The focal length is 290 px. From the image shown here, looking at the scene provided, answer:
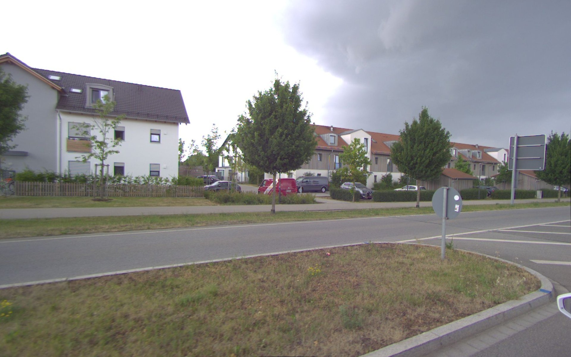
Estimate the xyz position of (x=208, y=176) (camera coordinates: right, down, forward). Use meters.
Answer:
(-8.68, -0.43, 32.20)

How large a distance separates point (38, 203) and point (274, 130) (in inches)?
492

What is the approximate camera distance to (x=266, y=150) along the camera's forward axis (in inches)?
551

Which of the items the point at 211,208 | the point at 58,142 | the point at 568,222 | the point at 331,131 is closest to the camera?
the point at 568,222

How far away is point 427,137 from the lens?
2023cm

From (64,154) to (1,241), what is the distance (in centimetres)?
1989

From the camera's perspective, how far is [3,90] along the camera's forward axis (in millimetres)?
10053

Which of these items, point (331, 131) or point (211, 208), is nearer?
point (211, 208)

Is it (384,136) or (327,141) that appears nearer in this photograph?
(327,141)

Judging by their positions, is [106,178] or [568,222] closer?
[568,222]

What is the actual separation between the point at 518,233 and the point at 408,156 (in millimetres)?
12500

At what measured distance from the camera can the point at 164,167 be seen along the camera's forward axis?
26.1m

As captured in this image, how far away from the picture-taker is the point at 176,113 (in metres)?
26.4

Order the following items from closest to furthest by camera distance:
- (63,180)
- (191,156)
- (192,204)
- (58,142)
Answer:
(192,204), (63,180), (58,142), (191,156)

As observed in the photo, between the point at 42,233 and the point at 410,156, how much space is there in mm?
20136

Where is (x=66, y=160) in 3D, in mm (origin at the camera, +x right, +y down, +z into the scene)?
(-17123, -1510, 22684)

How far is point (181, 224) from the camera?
8.97m

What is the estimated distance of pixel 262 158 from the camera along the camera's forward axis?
14.6 meters

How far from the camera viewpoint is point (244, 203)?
1907 cm

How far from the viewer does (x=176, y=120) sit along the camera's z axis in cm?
2644

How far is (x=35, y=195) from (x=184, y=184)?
900cm

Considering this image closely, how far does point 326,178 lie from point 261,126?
2388 centimetres

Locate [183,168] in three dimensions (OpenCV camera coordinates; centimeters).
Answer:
(-1475, -167, 4129)
